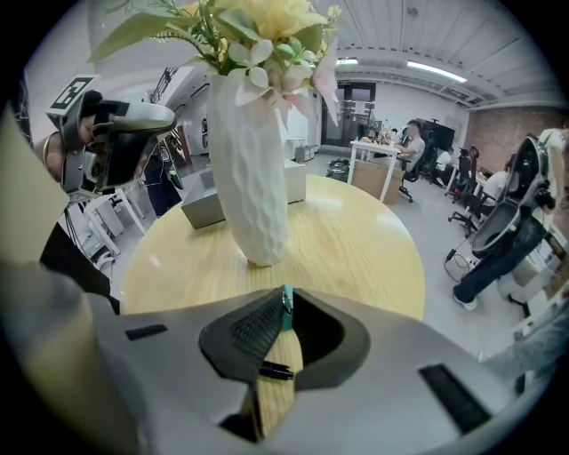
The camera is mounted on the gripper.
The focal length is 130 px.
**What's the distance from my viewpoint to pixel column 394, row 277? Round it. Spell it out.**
Six inches.

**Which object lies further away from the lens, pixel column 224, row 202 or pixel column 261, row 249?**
Pixel column 261, row 249.

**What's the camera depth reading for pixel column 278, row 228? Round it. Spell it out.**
Five inches.

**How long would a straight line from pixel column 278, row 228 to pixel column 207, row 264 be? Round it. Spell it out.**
Five inches.

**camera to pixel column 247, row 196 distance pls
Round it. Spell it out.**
Four inches.

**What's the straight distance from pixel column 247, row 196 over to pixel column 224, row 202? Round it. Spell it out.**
One inch.

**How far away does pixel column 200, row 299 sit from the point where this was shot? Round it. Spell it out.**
Five inches.

